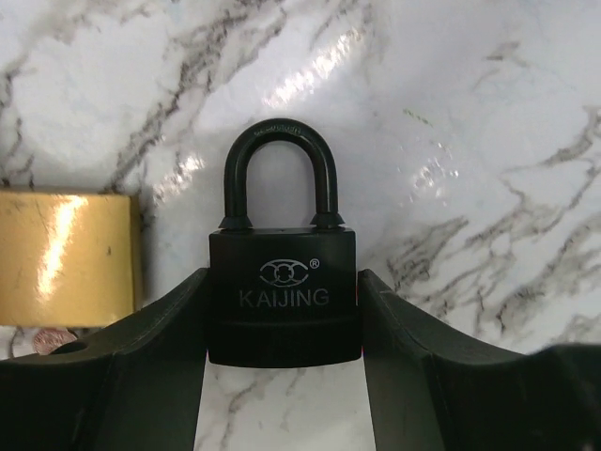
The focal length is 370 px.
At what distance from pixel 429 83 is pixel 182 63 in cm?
9.4

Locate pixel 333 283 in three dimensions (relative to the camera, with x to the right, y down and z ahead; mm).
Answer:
(11, 19, 129)

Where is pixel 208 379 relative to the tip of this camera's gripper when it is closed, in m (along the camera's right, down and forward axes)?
(-0.036, 0.048, 0.016)

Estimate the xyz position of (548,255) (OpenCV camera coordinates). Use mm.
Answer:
(111, 11, 165)

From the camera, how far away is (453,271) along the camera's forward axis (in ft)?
0.53

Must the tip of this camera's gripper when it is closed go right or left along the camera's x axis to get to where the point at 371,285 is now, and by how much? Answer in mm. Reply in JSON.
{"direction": "right", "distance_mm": 29}

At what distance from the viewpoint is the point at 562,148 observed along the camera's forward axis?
153 millimetres

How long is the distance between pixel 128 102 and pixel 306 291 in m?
0.10

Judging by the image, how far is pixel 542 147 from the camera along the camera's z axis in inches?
6.01

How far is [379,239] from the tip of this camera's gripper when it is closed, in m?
0.04

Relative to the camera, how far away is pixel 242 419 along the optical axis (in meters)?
0.17

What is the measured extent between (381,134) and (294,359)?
0.298 feet

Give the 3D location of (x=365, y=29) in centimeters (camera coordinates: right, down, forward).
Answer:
(2.3, -7.5, 13.6)

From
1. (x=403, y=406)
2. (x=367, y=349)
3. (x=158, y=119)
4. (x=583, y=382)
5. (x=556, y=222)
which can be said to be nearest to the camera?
(x=583, y=382)

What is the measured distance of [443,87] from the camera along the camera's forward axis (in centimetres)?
14.4

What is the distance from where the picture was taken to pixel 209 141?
0.14 m

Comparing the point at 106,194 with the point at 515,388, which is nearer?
the point at 515,388

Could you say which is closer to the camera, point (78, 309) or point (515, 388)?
point (515, 388)

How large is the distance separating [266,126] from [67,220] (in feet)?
0.25

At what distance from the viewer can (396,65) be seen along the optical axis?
0.14 metres

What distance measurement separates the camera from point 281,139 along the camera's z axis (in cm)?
13.6

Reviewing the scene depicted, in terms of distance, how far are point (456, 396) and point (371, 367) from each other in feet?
0.20

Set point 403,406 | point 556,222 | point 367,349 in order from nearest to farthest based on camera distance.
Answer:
point 403,406 < point 367,349 < point 556,222

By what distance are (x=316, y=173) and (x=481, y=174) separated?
7.1 cm

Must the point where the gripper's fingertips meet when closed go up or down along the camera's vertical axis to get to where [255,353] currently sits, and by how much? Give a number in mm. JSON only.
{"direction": "down", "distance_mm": 23}

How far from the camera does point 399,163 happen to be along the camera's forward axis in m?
0.15
